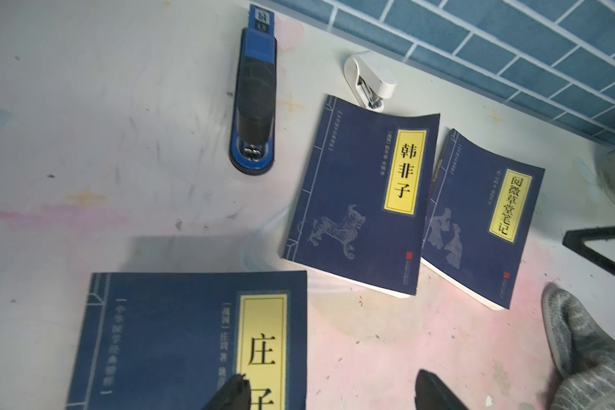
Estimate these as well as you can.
Left or right: where is the small white stapler at pixel (370, 82) relative to the jaws? Answer in a sentence. -> Measured against the claw, the small white stapler at pixel (370, 82) lies right.
Quick check: fingertips to the small white stapler at pixel (370, 82), along the approach axis, how far? Answer in a sentence. -> The forward distance from the fingertips along the gripper's axis to the small white stapler at pixel (370, 82) is 25.6 cm.
Operator here: in the gripper camera, should I jog up or down to aim at the small white stapler at pixel (370, 82)? Answer in a sentence. -> In the camera picture, the vertical way to aim at the small white stapler at pixel (370, 82) is up.
